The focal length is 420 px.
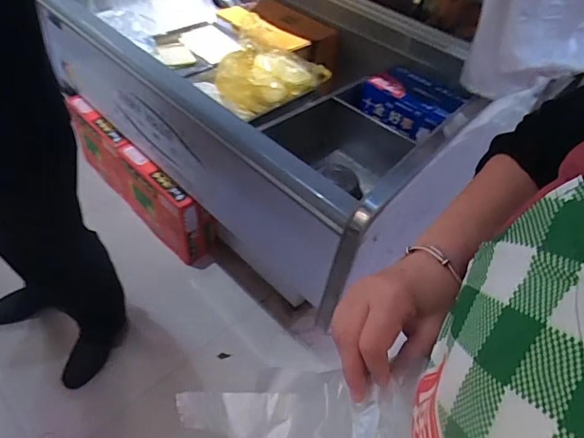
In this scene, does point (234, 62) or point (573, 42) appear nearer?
point (573, 42)

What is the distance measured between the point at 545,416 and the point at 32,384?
1.42m

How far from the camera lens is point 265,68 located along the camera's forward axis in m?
1.31

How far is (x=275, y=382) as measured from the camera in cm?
134.3

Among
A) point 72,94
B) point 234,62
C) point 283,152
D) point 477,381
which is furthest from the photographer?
point 72,94

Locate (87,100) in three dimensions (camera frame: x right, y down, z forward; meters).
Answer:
(-0.845, -0.489, 1.693)

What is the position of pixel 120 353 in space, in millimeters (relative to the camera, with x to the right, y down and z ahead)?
(-549, 428, 1311)

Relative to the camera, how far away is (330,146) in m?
1.30

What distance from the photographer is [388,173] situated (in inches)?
31.89

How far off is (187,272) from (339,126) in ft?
2.52

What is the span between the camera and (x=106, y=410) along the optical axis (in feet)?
3.97

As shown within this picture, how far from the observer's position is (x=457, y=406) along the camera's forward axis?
217mm

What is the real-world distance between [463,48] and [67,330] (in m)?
1.56

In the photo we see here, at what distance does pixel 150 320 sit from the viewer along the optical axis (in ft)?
4.53

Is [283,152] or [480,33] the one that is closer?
[480,33]

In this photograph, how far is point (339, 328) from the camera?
34.1 centimetres

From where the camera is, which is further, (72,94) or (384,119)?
(72,94)

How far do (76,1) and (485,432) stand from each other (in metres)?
1.83

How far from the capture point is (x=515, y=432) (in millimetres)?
178

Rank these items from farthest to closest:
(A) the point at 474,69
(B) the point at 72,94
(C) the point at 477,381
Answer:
(B) the point at 72,94
(A) the point at 474,69
(C) the point at 477,381

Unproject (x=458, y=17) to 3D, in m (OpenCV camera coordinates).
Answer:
(0.504, -0.610, 1.289)

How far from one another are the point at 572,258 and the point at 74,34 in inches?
69.74

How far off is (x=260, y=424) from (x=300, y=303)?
1023 mm
